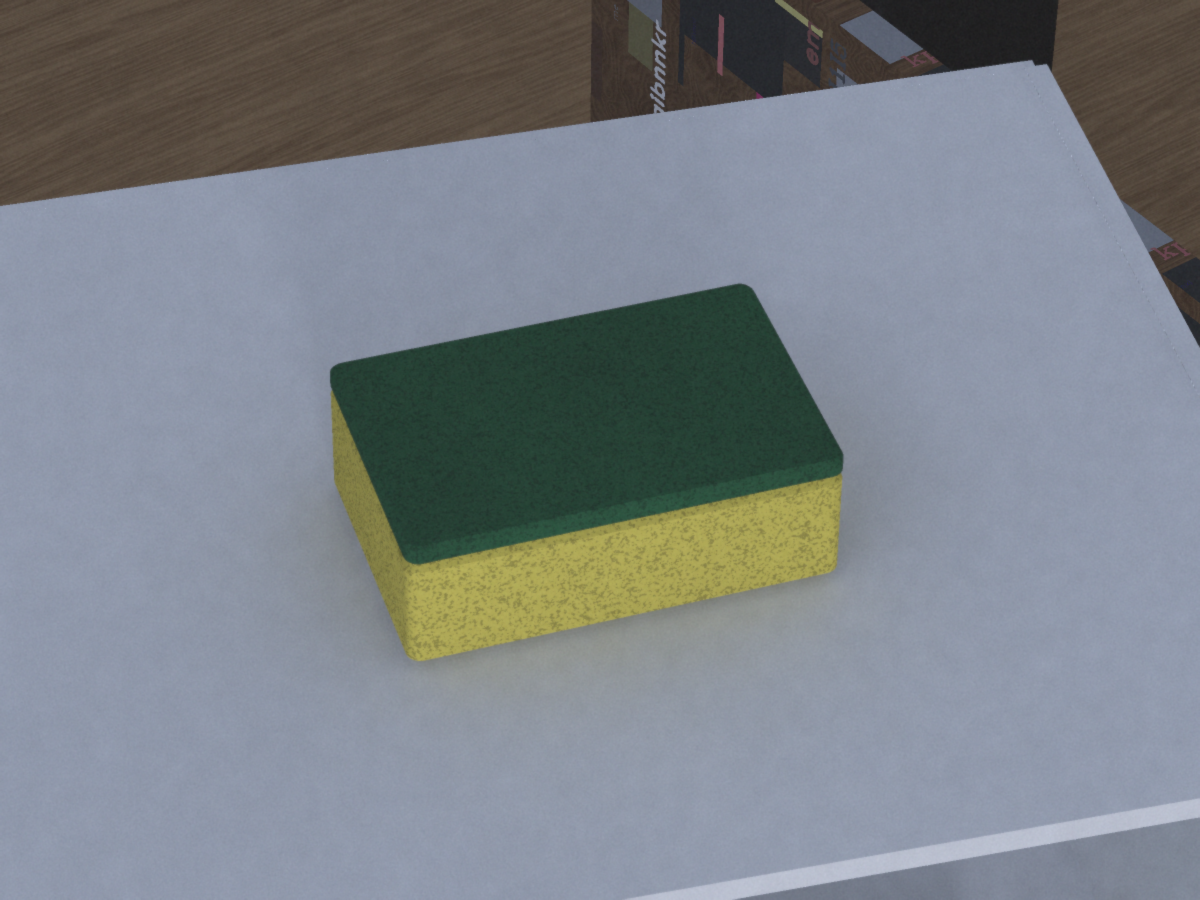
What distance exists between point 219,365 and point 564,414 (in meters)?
0.119

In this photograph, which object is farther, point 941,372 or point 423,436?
point 941,372

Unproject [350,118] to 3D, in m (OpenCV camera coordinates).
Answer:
(-0.219, -0.291, 3.866)

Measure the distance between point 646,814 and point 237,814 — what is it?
9.8 centimetres

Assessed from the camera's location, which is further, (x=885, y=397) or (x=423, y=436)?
(x=885, y=397)

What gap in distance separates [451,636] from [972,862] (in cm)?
31.4

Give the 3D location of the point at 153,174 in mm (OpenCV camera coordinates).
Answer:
(-386, -238, 3803)

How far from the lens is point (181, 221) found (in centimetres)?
122.2

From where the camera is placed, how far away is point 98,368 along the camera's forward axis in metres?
1.175

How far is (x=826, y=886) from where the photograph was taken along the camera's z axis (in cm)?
134.2

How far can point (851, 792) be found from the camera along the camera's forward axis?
1.059 metres

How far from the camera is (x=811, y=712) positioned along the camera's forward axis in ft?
3.543

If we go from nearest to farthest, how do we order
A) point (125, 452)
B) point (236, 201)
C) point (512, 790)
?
point (512, 790)
point (125, 452)
point (236, 201)

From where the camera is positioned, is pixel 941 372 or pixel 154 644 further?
pixel 941 372

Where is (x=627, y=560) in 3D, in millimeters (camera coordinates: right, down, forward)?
(7, 27, 1089)

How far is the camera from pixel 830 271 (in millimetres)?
1208

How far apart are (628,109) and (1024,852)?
3.137 feet

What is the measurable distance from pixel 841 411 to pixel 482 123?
271.7cm

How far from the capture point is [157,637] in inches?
43.20

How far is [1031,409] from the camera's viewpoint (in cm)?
116.6

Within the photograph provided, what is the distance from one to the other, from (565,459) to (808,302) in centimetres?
13.4

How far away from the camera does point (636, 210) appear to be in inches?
48.34

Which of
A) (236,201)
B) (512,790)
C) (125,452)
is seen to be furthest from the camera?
(236,201)
